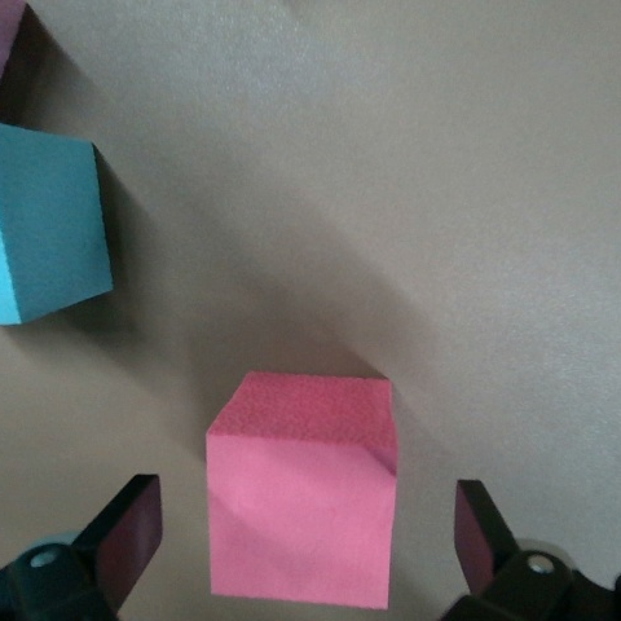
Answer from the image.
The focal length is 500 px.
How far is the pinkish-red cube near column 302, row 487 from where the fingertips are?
0.5 in
